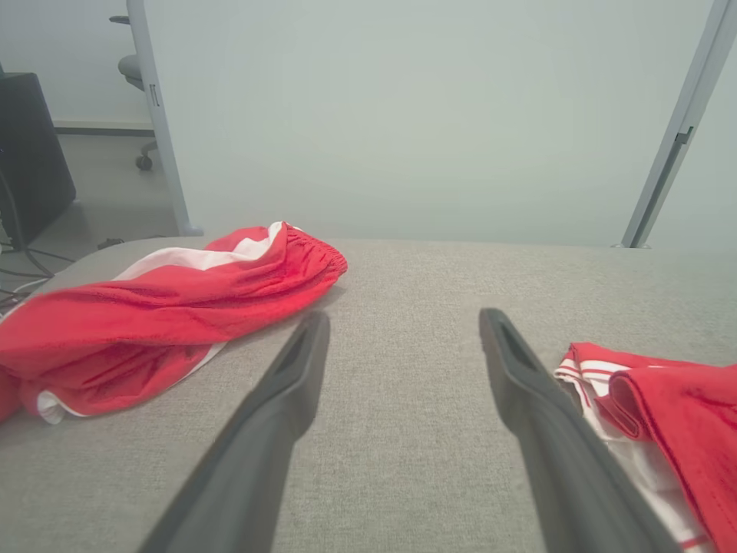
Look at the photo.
Input: Depth of the point at (60, 81) from the viewer? Report lengths in inches.
Output: 98 inches
Input: Estimate the distance between the camera and the point at (295, 498). Report lengths in inches.
Output: 8 inches
Input: Is the point at (179, 299) more than 20 inches from where the picture was taken?
Output: no
